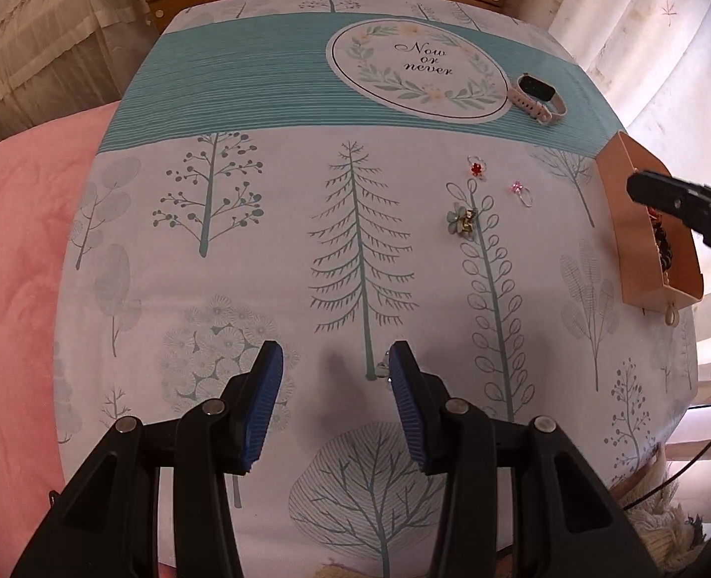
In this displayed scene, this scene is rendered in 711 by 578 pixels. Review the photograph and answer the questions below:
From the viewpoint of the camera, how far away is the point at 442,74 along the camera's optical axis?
244 millimetres

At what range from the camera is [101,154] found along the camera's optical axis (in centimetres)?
19.1

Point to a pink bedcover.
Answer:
(6, 251)

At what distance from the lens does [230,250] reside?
0.179 meters

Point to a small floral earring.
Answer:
(383, 368)

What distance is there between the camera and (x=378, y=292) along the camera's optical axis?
179mm

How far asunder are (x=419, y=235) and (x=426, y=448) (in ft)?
0.474

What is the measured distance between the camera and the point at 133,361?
15.5 cm

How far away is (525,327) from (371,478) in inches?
5.34

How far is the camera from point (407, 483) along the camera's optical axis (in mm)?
152

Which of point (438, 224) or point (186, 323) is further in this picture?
point (438, 224)

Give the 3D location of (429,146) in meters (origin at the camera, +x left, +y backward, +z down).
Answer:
(-0.059, -0.213, -0.109)

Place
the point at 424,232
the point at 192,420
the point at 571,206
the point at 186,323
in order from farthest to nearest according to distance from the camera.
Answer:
the point at 571,206 > the point at 424,232 > the point at 186,323 > the point at 192,420

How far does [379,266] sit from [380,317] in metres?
0.031

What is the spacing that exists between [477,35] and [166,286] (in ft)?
1.518

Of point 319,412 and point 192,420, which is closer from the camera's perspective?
point 192,420

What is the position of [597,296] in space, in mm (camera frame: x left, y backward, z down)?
(-200, -193, 11)

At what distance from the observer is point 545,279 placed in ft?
0.631

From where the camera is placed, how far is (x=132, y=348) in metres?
0.157
